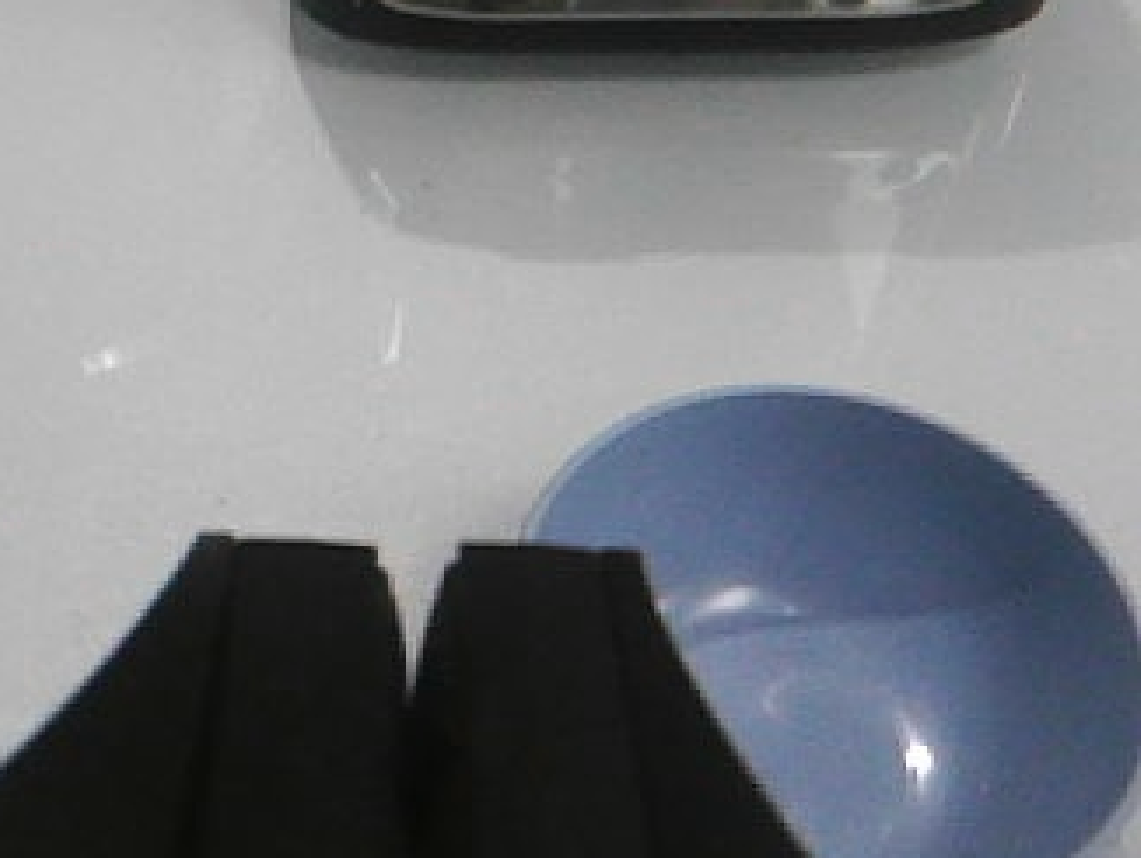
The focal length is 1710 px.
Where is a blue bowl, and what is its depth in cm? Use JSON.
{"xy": [911, 642], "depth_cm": 41.9}
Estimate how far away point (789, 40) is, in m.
0.591
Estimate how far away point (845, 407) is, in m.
0.414
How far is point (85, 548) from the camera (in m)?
0.453
